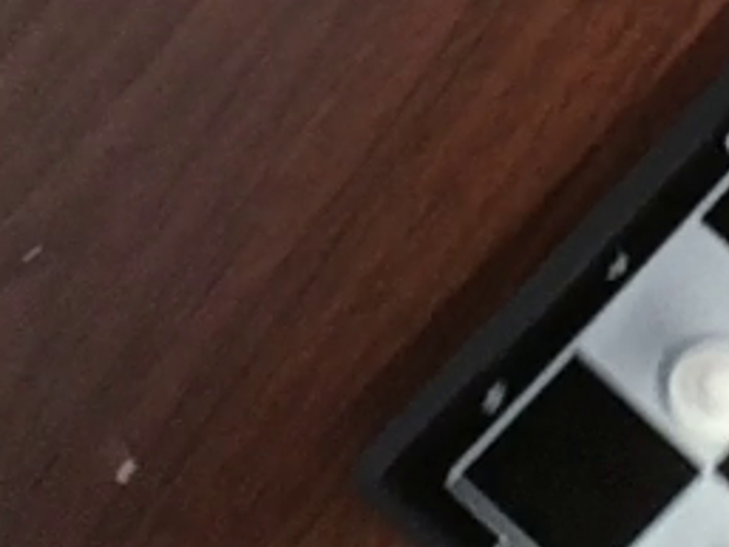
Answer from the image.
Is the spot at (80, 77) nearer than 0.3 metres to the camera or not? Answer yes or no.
yes

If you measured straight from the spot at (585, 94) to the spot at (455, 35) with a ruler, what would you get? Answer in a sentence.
A string stretched from the spot at (585, 94) to the spot at (455, 35) would measure 0.030 metres.

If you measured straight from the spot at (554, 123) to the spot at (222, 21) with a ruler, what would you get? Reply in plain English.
Straight-line distance, the spot at (554, 123) to the spot at (222, 21): 0.078 metres.

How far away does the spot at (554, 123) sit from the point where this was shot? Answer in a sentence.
The distance between the camera and the spot at (554, 123) comes out to 0.186 metres.

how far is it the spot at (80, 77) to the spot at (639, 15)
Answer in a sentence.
The distance of the spot at (80, 77) from the spot at (639, 15) is about 0.128 metres.

